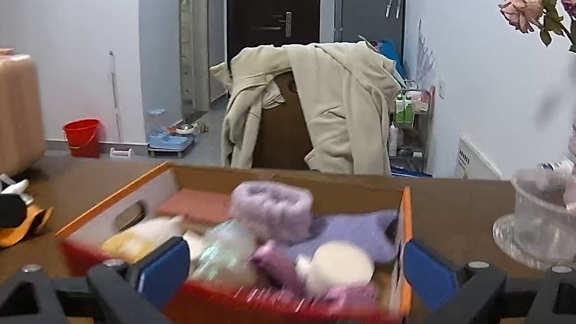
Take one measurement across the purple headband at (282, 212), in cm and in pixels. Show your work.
Actual size: about 9.8 cm
Opposite edges: (229, 206), (313, 217)
Size in the image = sqrt((313 - 229)^2 + (217 - 206)^2) = 85 px
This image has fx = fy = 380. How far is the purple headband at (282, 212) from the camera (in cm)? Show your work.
Depth = focal length * actual size / size in the image = 380 * 9.8 / 85 = 43.8 cm
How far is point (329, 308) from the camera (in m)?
0.26
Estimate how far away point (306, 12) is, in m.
4.47
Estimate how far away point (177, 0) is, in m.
3.21
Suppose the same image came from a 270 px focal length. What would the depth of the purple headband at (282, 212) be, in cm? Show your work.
Depth = focal length * actual size / size in the image = 270 * 9.8 / 85 = 31.1 cm
